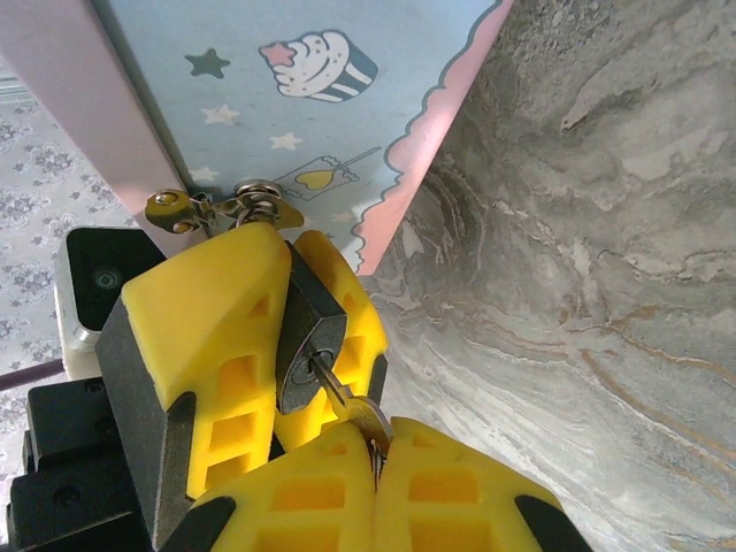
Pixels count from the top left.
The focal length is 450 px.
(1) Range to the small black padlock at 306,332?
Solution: Approx. 94 millimetres.
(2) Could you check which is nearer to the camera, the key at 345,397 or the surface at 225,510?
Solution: The surface at 225,510.
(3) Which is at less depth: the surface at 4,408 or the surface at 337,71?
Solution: The surface at 337,71.
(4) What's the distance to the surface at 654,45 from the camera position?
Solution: Approx. 84 millimetres.
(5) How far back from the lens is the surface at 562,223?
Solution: Approx. 118 millimetres.
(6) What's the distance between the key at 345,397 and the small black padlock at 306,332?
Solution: Approx. 16 millimetres.
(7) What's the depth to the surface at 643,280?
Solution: Approx. 99 millimetres.
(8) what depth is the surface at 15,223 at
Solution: Approx. 664 millimetres.
